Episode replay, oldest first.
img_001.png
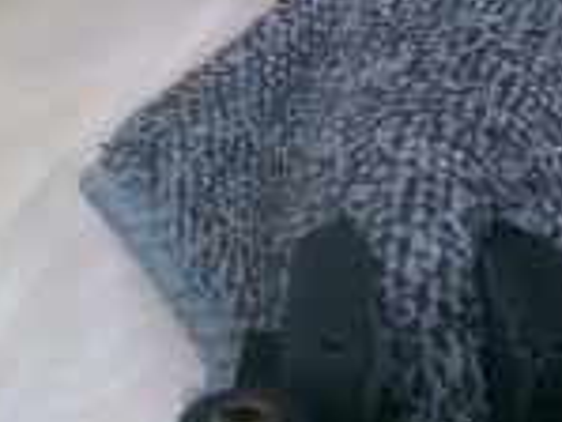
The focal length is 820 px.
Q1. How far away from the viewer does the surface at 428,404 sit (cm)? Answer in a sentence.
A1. I'd estimate 8.0 centimeters.

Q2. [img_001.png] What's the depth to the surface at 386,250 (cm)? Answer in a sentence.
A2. It's roughly 8.7 centimeters from the lens.

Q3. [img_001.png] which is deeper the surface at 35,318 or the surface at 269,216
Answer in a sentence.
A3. The surface at 35,318 is the more distant one.

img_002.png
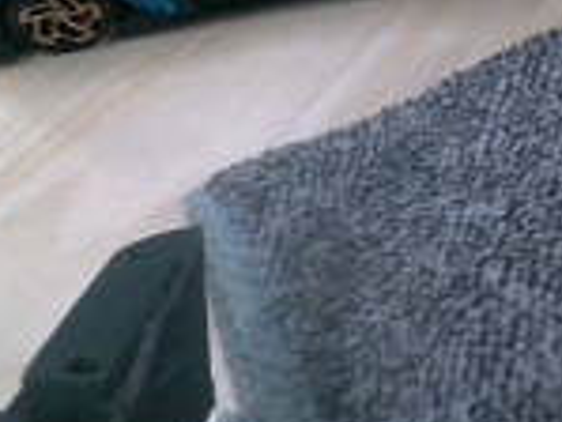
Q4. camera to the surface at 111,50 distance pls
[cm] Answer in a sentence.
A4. It's about 18.7 centimeters away.

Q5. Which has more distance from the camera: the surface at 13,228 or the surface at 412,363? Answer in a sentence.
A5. The surface at 13,228 is further.

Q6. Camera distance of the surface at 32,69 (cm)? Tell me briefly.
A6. 18.4 centimeters.

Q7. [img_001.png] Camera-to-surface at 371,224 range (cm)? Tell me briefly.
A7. Depth: 8.8 centimeters.

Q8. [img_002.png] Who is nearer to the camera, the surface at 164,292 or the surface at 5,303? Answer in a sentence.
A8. That would be the surface at 164,292.

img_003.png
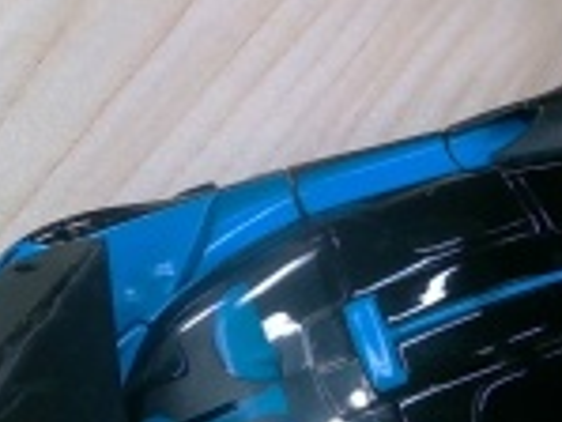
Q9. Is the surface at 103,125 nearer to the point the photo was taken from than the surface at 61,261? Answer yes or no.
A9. No.

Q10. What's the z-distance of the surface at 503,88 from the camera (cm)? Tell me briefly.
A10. Roughly 15.4 centimeters.

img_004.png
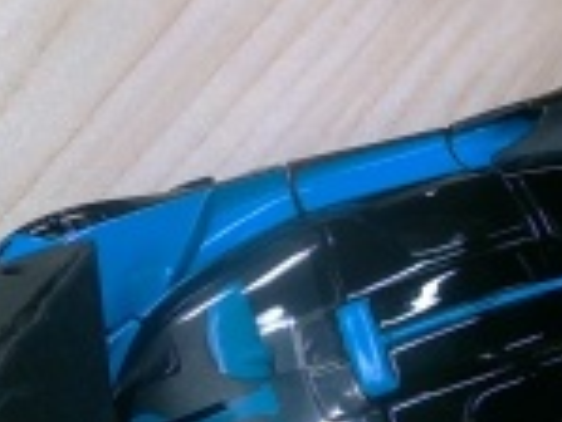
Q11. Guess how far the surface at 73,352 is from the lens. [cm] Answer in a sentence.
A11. That's 8.3 centimeters.

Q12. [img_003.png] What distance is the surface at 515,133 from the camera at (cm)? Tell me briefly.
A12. 12.0 centimeters, roughly.

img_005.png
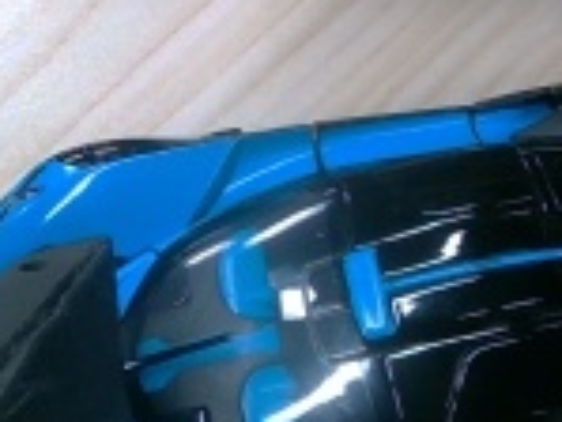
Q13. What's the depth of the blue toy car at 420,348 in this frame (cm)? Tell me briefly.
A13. Estimated at 9.6 centimeters.

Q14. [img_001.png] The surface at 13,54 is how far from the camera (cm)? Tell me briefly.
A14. About 16.4 centimeters.

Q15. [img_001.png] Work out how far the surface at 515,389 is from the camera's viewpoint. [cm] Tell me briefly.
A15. Estimated at 7.2 centimeters.

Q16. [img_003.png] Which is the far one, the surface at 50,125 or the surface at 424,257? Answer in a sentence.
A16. The surface at 50,125 is further.

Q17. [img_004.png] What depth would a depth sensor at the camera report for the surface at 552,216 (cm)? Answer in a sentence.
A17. The depth is 10.2 centimeters.

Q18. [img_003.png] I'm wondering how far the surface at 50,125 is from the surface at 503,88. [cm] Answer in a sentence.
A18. My estimate is 8.4 centimeters.

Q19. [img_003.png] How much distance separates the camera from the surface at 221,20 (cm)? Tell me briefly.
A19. Approximately 16.0 centimeters.

